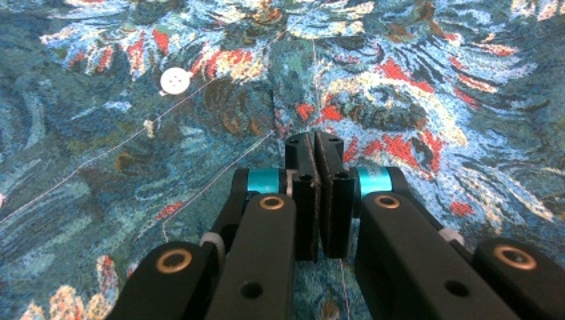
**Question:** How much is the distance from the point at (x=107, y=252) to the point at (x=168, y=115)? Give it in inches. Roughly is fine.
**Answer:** 2 inches

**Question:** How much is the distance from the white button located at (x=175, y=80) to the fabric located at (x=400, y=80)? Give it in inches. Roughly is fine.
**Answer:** 4 inches

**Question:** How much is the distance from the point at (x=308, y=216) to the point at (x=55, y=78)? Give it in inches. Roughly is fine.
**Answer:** 5 inches

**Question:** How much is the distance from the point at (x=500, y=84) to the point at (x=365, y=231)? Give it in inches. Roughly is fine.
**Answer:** 4 inches

